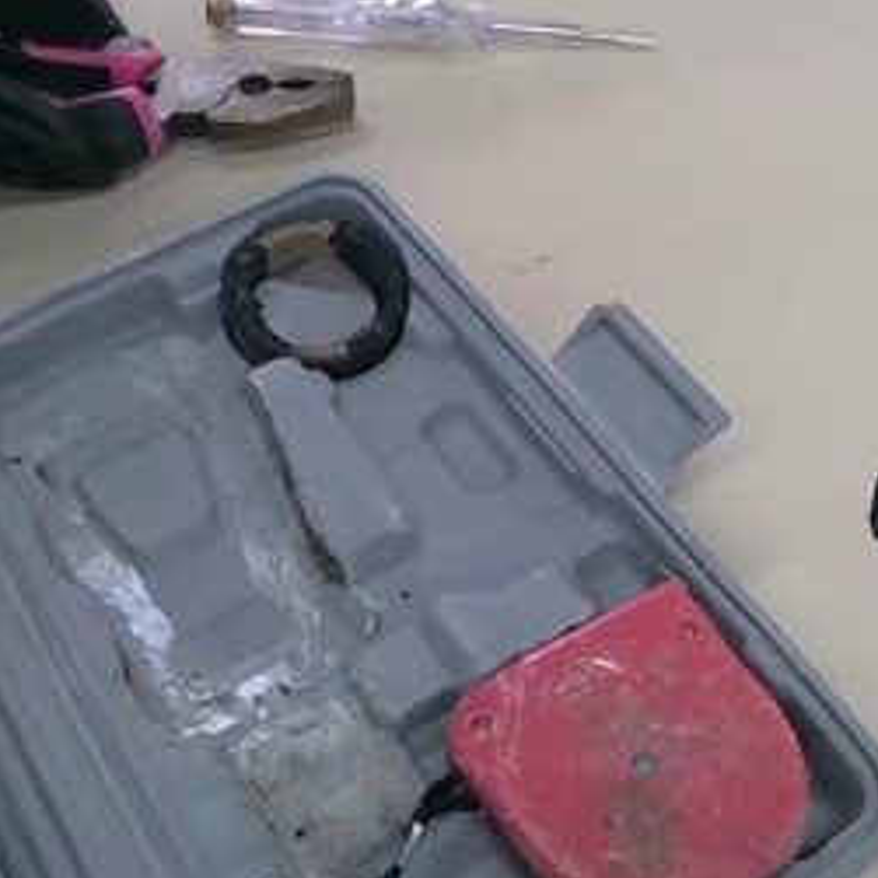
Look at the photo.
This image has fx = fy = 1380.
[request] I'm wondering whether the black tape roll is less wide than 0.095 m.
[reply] Yes
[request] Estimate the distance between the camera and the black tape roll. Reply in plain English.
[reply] About 0.330 m from the camera.
